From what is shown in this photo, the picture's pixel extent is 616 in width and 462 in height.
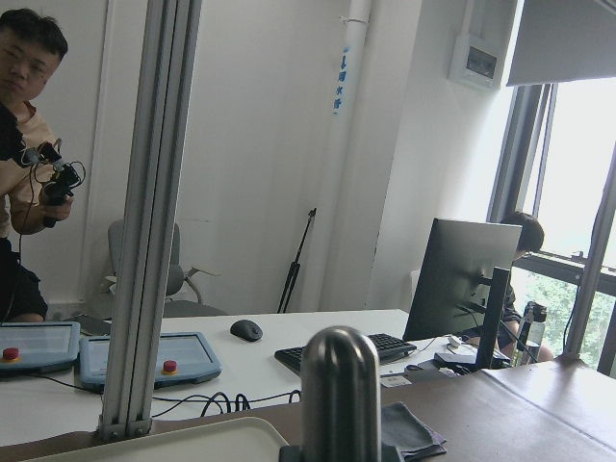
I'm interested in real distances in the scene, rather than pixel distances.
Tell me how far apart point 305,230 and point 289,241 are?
13.9cm

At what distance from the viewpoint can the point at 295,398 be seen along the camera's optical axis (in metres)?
0.934

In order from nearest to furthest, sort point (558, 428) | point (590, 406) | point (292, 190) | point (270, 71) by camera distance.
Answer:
point (558, 428) < point (590, 406) < point (270, 71) < point (292, 190)

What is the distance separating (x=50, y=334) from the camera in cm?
107.9

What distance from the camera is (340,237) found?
273.4 cm

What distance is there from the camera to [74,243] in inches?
91.90

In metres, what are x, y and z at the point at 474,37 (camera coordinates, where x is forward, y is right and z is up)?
(2.517, 0.932, 1.108)

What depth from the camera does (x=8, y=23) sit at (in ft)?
4.316

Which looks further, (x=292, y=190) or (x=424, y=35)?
(x=292, y=190)

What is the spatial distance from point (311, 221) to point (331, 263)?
39.0 cm

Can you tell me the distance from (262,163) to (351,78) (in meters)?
0.742

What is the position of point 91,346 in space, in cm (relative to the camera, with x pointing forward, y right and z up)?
(105.6, -51.1, -26.8)

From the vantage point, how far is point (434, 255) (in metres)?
1.105

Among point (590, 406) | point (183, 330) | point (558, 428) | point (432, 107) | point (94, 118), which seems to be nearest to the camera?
point (558, 428)

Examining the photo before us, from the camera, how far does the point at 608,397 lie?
105.4 cm

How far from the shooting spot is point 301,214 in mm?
3032

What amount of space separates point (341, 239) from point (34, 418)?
6.778 ft

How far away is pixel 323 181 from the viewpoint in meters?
2.762

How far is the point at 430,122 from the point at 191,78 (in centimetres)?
216.3

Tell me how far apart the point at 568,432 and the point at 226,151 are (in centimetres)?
225.4

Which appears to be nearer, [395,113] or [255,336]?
[255,336]

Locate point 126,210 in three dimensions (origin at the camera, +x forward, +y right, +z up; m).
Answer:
(0.590, -0.240, 0.031)
